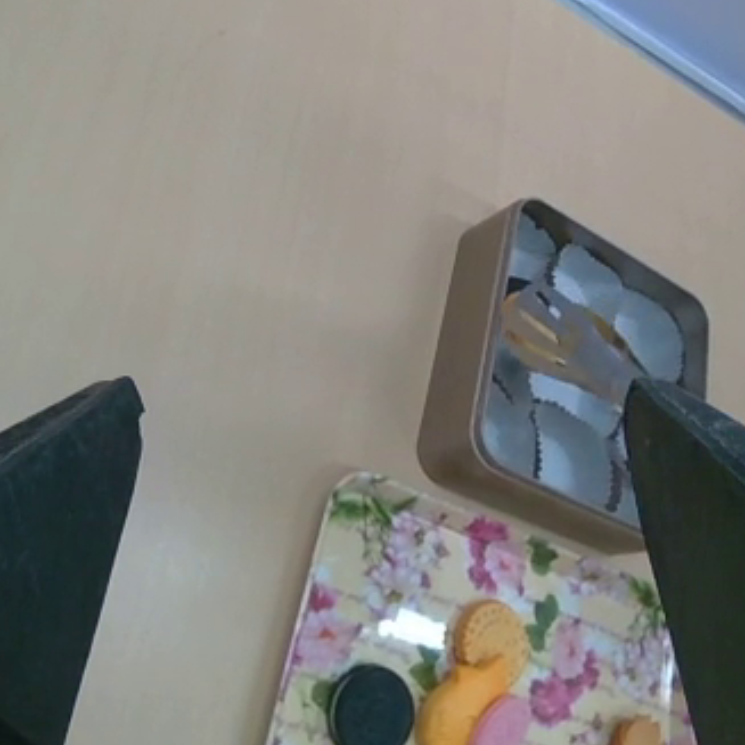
Input: Which of the image's two halves, left or right, should you print if you want the orange cookie at (488, 632) out of the print?
Output: Left.
Input: Which direction, right or left from the camera's perspective, does the black cookie at (372, 705) travel if someone pushes it directly toward the orange cookie at (488, 632)?
Output: Right.
